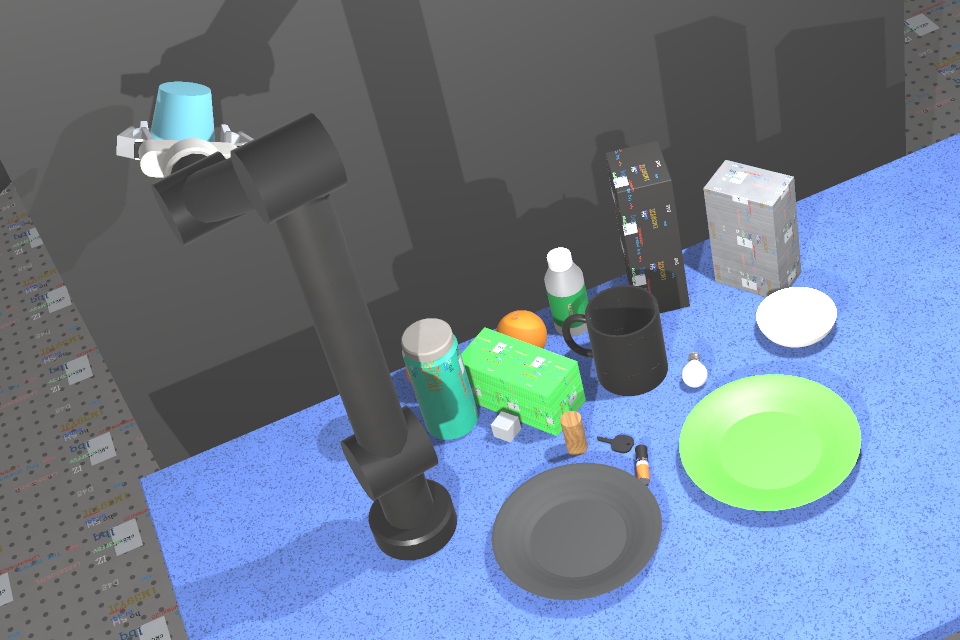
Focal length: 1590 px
Which of the two, the plate @ (576, 531) or the point at (286, 87), is further from the camera?
[a] the point at (286, 87) [b] the plate @ (576, 531)
a
Which of the two, the bowl @ (796, 316) or the point at (605, 117), is further from the camera?
[a] the point at (605, 117) [b] the bowl @ (796, 316)
a
Which of the two, the cube @ (506, 426) or the point at (669, 53), is further from the camera?
[a] the cube @ (506, 426) [b] the point at (669, 53)
b
